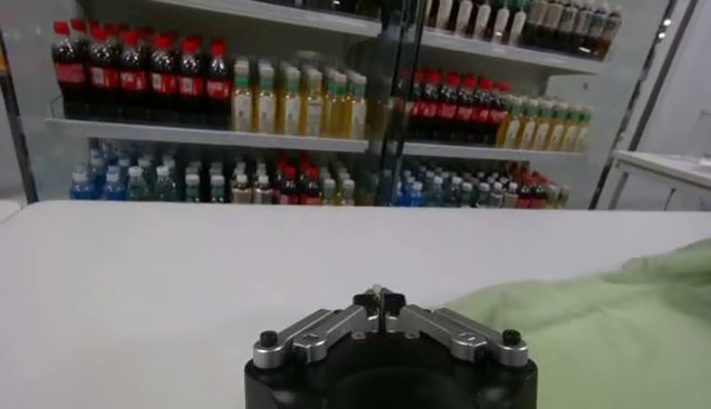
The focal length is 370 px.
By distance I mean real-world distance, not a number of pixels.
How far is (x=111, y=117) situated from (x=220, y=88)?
301 mm

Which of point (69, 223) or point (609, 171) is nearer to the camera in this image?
point (69, 223)

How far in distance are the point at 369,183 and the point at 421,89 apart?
365 millimetres

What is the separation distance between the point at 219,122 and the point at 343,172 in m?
0.47

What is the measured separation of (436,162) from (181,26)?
1.06 metres

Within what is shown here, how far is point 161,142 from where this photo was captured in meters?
1.24

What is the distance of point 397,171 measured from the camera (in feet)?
3.93

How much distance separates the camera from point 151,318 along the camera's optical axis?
0.904 feet

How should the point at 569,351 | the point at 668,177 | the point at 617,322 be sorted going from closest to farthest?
the point at 569,351
the point at 617,322
the point at 668,177

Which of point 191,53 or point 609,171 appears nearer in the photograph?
point 191,53

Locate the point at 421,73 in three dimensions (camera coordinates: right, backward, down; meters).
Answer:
(0.218, -1.211, -0.451)

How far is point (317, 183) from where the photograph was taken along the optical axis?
1.22 metres

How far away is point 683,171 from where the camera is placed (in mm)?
1143

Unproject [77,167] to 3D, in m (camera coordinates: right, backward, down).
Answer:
(-0.820, -1.069, -0.127)

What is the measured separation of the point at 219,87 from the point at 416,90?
62.0 cm

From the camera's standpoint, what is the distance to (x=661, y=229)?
2.019 ft

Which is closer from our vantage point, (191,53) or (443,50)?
(191,53)

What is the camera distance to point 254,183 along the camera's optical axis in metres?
1.17

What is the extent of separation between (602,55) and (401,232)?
4.843 feet

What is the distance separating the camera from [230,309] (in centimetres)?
29.6

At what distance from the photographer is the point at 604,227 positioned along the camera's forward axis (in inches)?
23.08

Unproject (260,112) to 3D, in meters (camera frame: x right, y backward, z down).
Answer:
(-0.286, -1.100, -0.293)

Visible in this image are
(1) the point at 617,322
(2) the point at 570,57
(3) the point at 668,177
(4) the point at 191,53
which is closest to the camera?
(1) the point at 617,322
